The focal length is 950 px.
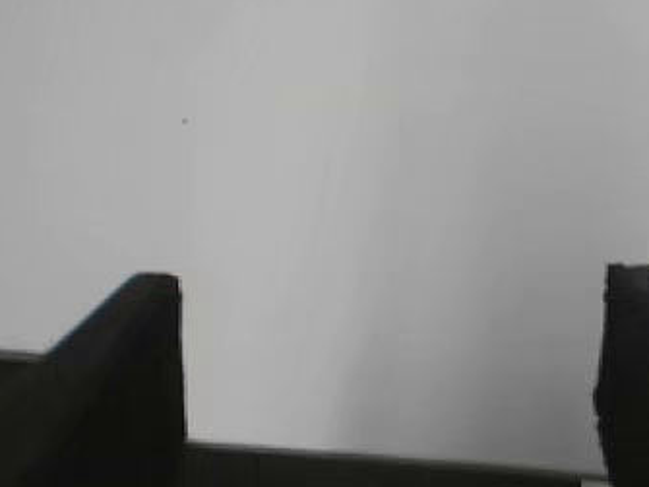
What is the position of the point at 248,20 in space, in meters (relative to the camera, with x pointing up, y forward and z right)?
(0.091, 0.385, -0.031)

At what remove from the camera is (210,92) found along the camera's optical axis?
1.230 ft

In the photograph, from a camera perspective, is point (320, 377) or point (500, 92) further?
point (500, 92)

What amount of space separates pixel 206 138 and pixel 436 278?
0.104 metres

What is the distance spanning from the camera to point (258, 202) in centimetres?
35.8

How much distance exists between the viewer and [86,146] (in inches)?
14.57

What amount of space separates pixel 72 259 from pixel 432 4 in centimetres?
17.1

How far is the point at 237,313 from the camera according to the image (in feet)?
1.129

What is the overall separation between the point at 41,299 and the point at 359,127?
0.130 m

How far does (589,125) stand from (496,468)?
0.435 ft

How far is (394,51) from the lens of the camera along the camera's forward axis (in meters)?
0.375

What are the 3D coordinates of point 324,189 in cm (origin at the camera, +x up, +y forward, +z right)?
(2.0, 35.8, 0.0)

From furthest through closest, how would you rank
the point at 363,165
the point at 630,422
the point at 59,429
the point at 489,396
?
the point at 363,165 → the point at 489,396 → the point at 630,422 → the point at 59,429

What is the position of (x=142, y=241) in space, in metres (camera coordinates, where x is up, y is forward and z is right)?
(0.001, 0.355, -0.066)

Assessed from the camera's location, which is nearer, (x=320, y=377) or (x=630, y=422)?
(x=630, y=422)

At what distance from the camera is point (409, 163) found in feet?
1.176

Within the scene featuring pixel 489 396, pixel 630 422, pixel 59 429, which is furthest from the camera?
pixel 489 396

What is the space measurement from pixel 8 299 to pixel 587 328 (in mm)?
204

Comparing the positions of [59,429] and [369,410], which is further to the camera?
[369,410]

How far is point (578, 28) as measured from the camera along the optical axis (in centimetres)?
37.4

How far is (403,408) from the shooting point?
329mm

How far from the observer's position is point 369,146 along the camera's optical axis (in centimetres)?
36.2
